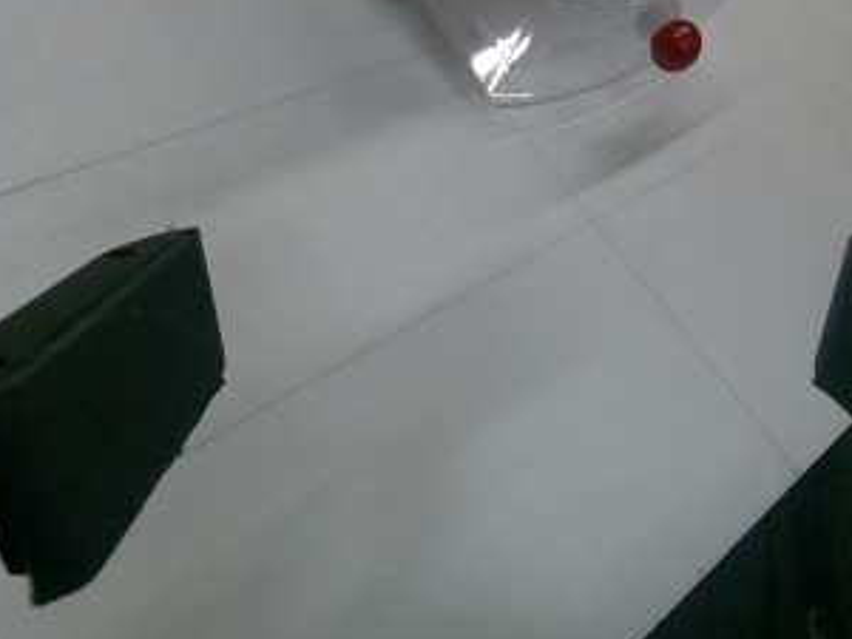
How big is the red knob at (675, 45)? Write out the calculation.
True span ≈ 1.6 cm
Edges: (651, 45), (700, 45)
Span in pixels = 700 - 651 = 49 px
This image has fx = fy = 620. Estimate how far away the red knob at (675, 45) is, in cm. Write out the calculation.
Depth = focal length · true span / span in pixels = 620 · 1.6 / 49 = 20.2 cm
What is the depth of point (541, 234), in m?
0.21
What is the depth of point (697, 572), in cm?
17.4
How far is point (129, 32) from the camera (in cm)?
20.6
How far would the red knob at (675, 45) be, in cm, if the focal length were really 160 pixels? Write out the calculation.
Depth = focal length · true span / span in pixels = 160 · 1.6 / 49 = 5.2 cm
